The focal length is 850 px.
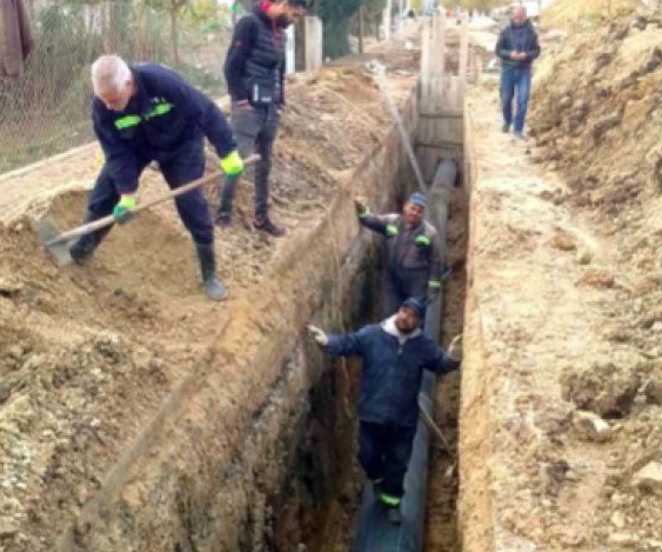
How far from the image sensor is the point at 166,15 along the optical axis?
1413 centimetres

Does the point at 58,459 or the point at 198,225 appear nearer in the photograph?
the point at 58,459

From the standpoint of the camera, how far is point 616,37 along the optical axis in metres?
15.0

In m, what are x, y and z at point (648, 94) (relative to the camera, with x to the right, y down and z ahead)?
(4.19, -2.38, 11.04)

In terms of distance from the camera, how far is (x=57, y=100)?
9.91 meters

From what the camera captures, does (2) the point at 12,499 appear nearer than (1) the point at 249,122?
Yes

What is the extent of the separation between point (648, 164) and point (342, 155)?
3.70 m

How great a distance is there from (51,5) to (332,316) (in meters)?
5.29

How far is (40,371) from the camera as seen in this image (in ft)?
14.1

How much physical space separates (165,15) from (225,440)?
34.8 ft

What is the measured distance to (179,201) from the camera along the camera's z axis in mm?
5400

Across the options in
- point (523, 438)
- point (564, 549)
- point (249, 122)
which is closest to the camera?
point (564, 549)

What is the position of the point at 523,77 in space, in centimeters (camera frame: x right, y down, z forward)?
(264, -272, 1149)

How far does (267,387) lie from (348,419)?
7.14 feet

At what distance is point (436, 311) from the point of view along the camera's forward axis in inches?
363

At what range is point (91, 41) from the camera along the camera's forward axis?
10699mm

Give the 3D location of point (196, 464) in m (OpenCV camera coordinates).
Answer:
(-0.70, 0.98, 4.57)

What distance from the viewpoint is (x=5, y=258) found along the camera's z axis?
5147 mm

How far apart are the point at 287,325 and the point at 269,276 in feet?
1.30

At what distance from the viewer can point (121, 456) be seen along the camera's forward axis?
160 inches

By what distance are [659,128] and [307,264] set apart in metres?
5.13

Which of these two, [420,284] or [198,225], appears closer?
[198,225]

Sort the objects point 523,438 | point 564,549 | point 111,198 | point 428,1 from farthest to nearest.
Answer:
point 428,1 → point 111,198 → point 523,438 → point 564,549
